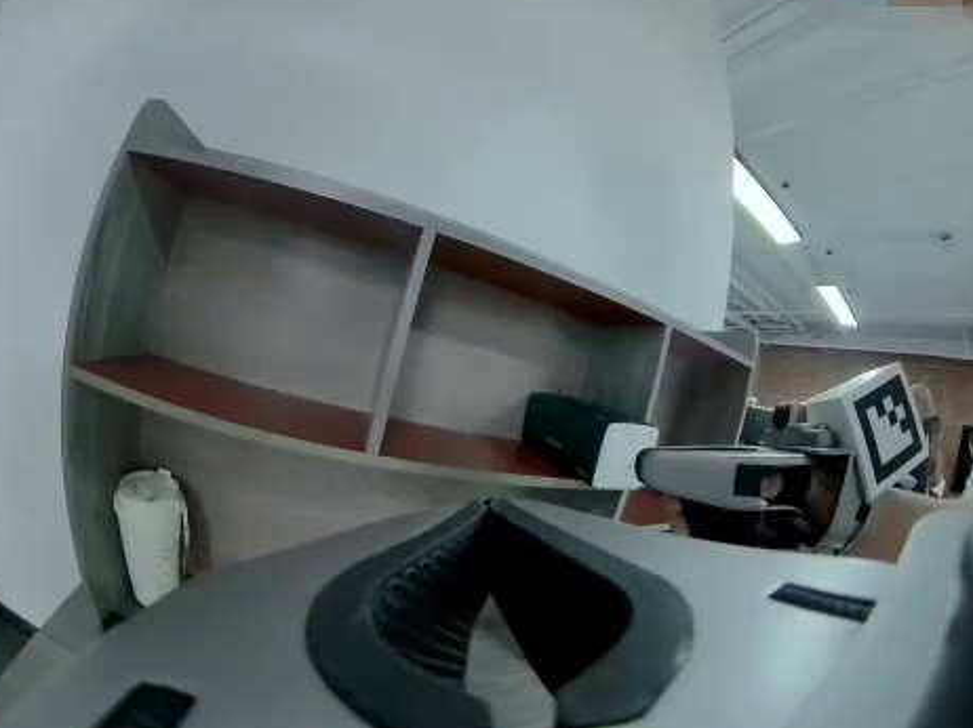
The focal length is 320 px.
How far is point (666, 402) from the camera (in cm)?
55.1
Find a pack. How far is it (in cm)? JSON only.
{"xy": [592, 438], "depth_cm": 32.1}
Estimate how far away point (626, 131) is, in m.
0.486
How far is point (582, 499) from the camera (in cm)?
42.9
